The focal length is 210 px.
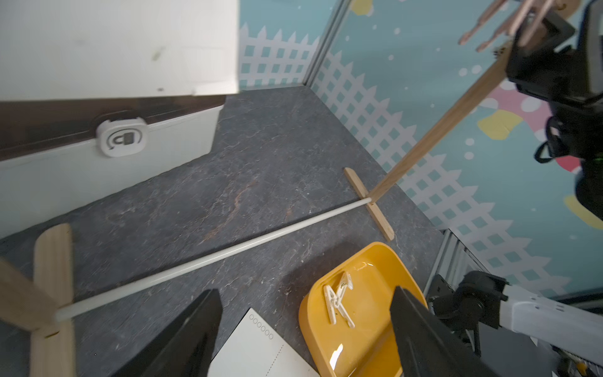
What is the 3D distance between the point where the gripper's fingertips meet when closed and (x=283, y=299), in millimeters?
298

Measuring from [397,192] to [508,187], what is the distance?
273 mm

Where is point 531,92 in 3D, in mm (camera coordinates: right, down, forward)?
(302, -113, 280)

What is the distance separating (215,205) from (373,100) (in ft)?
2.01

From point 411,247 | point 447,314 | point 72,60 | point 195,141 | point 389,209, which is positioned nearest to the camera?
point 72,60

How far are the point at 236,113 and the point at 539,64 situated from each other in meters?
0.57

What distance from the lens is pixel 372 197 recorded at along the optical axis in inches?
22.47

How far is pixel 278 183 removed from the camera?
496 mm

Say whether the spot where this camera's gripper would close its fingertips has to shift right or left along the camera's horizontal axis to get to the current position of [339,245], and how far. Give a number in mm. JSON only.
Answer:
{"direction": "right", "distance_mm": 79}

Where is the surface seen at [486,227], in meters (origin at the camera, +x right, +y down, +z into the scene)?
(0.543, 0.124, 0.628)

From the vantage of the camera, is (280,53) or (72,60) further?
(280,53)

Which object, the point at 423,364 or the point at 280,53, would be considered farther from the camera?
the point at 280,53

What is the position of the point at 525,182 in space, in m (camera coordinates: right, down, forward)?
(0.567, 0.000, 0.539)

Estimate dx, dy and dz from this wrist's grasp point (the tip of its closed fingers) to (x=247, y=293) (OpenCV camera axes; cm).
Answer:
(-9.2, 11.7, 24.4)

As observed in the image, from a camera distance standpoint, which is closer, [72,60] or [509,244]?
[72,60]

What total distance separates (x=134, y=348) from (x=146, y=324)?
0.02m

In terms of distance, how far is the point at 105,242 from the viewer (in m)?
0.30

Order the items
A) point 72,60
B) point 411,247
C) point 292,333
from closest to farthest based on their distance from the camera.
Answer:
1. point 72,60
2. point 292,333
3. point 411,247

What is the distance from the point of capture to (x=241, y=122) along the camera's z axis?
556mm

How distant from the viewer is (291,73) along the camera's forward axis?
0.80 m

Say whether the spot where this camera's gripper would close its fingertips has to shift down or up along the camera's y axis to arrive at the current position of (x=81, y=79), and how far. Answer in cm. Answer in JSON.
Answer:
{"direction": "up", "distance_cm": 8.3}

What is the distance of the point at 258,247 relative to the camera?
39.0 centimetres

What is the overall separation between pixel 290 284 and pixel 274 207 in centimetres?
14.8

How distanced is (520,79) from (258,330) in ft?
1.61

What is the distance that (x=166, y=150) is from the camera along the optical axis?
13.11 inches

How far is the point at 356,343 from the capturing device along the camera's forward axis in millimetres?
366

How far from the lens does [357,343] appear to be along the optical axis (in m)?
0.37
